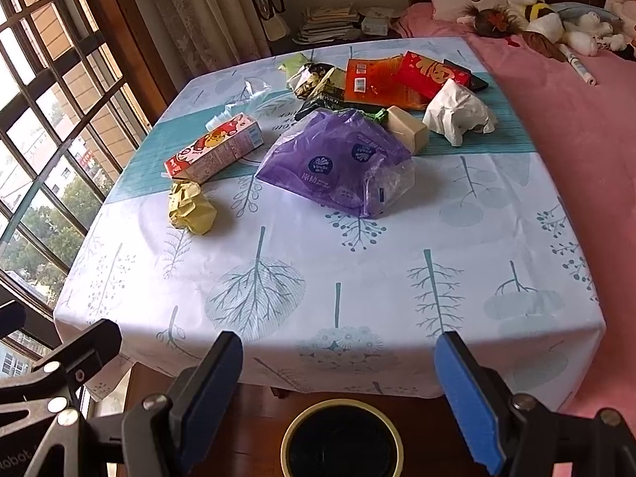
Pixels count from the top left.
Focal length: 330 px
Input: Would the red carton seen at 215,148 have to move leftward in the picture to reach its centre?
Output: no
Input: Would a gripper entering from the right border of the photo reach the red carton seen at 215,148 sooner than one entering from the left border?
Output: no
